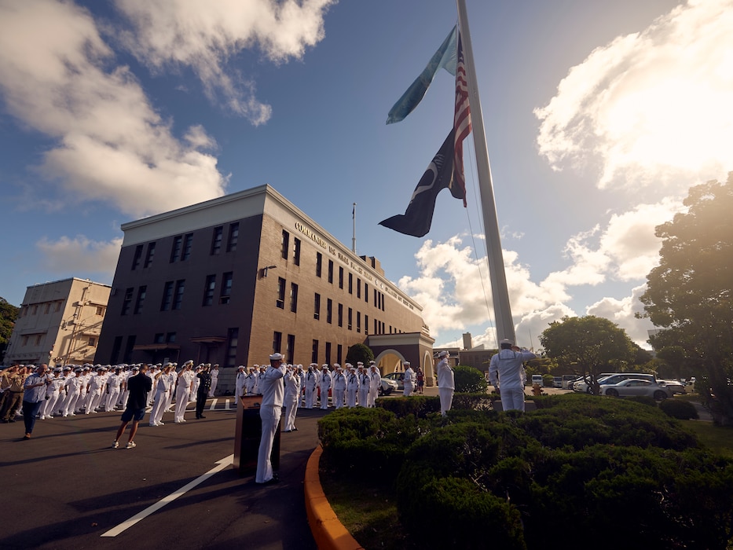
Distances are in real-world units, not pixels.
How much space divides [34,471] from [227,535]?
522 cm

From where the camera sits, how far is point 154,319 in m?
26.9

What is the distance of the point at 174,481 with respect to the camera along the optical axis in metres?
6.03

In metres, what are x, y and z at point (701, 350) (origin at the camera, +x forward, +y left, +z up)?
(13.80, -12.66, -2.88)

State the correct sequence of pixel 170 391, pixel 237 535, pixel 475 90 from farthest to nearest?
pixel 170 391, pixel 475 90, pixel 237 535

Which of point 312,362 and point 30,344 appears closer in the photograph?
point 312,362

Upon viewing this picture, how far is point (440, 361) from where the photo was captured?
1140 cm

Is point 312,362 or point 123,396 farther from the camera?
point 312,362

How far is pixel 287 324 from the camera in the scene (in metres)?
26.9

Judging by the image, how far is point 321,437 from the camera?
655cm

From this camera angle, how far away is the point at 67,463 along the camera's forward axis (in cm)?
710

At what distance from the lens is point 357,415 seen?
762 centimetres

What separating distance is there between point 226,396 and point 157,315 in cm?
953

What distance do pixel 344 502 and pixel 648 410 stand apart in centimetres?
689

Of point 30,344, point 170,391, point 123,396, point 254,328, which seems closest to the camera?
point 170,391

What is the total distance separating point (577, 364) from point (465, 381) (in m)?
30.8

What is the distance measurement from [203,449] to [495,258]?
806cm

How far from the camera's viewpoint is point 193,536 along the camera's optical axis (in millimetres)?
4050

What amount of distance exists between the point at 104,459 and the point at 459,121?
11.4 meters

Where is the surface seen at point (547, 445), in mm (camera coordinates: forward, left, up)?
(4944, -2473, -2328)

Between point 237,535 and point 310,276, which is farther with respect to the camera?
point 310,276

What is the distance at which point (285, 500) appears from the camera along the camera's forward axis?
5.19m

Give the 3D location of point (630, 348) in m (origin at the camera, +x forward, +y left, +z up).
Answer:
(36.39, -26.40, -7.37)
